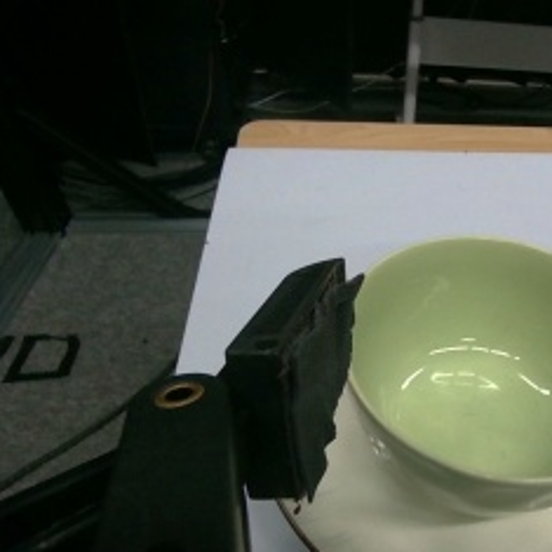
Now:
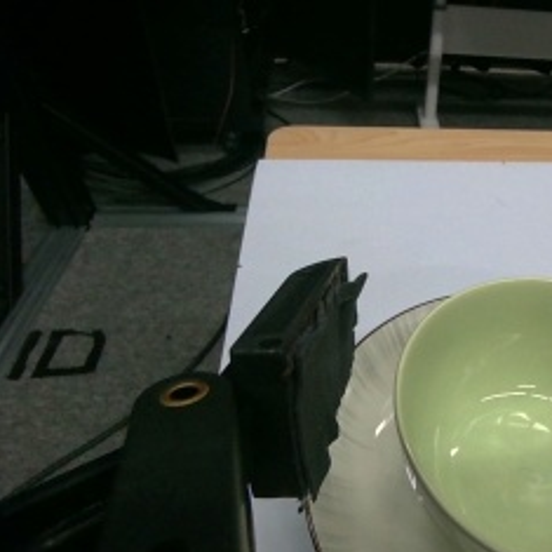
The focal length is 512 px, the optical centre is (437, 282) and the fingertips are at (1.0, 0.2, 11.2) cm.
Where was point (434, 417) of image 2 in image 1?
[384, 371]
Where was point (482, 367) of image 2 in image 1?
[432, 322]
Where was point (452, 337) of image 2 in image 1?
[398, 290]
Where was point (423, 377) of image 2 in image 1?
[370, 332]
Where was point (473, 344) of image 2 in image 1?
[422, 298]
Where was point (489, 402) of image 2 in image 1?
[440, 358]
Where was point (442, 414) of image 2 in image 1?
[392, 369]
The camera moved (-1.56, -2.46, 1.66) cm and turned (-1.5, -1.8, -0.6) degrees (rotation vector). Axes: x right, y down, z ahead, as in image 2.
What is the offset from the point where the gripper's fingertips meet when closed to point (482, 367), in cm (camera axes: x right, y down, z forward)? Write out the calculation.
Match in image 1: (432, 322)
Lens distortion: small
Without the rotation = (432, 322) rotated by (1.5, 1.8, 0.6) degrees = (448, 309)
Disparity in y = 309 - 367 = -58 px
Pixels from centre = 309 - 282 = 27 px
Depth = (focal length * move down - pixels from centre * move ahead) / disparity = (512 * (-2.46) - 27 * 1.66) / (-58) = (-1259.52 - 44.82) / (-58) = -1304.34 / (-58) = 22.5 cm
Right of the camera = (x - centre x) * depth / focal length = (482 - 437) * 22.5 / 512 = 2.0 cm
Down from the camera = (y - centre y) * depth / focal length = (367 - 282) * 22.5 / 512 = 3.7 cm
From the fingertips = (right, down, depth) - fingertips = (2.0, 3.7, 22.5) - (1.0, 0.2, 11.2) = (1.0, 3.5, 11.3) cm
Between the fingers? no
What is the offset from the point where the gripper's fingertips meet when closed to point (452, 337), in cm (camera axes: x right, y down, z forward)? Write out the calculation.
Match in image 1: (398, 290)
Lens distortion: small
Without the rotation = (398, 290) rotated by (1.5, 1.8, 0.6) degrees = (414, 276)
Disparity in y = 276 - 337 = -61 px
Pixels from centre = 276 - 282 = -6 px
Depth = (focal length * move down - pixels from centre * move ahead) / disparity = (512 * (-2.46) - (-6) * 1.66) / (-61) = (-1259.52 - (-9.96)) / (-61) = -1249.56 / (-61) = 20.5 cm
Right of the camera = (x - centre x) * depth / focal length = (452 - 437) * 20.5 / 512 = 0.6 cm
Down from the camera = (y - centre y) * depth / focal length = (337 - 282) * 20.5 / 512 = 2.2 cm
From the fingertips = (right, down, depth) - fingertips = (0.6, 2.2, 20.5) - (1.0, 0.2, 11.2) = (-0.4, 2.0, 9.3) cm
Between the fingers? no
